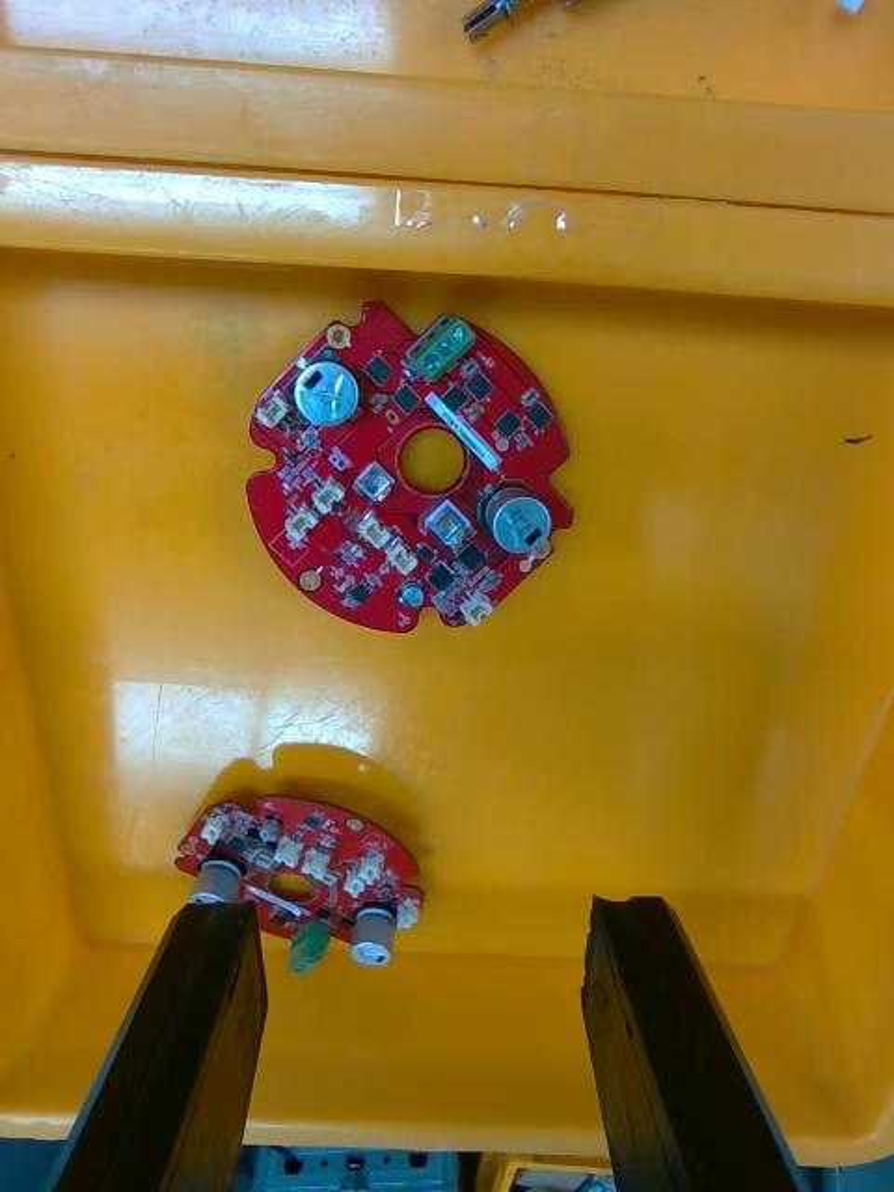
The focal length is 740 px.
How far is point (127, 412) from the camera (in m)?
0.212
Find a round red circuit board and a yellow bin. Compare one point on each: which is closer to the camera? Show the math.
Round red circuit board: pixel (343, 514), depth ≈ 21.1 cm
Yellow bin: pixel (703, 257), depth ≈ 13.5 cm
Compare the depths: 13.5 < 21.1
Closer: yellow bin
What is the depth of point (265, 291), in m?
0.198
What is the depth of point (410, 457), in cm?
21.3
